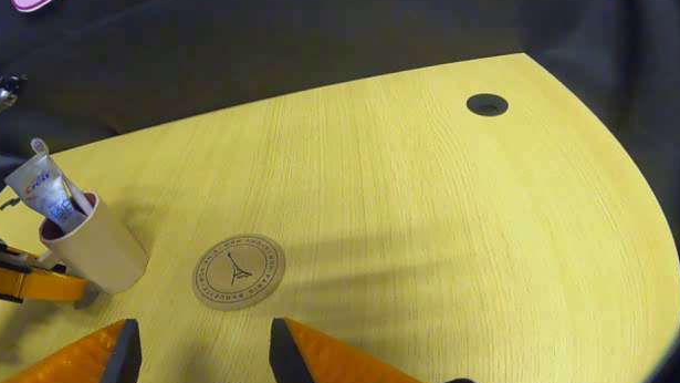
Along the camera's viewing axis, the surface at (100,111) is 0.523 m out.
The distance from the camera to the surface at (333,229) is 0.321 m.
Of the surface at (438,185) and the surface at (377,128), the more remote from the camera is the surface at (377,128).
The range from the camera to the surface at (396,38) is 0.462 m.
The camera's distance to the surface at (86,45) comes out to 0.400 m.
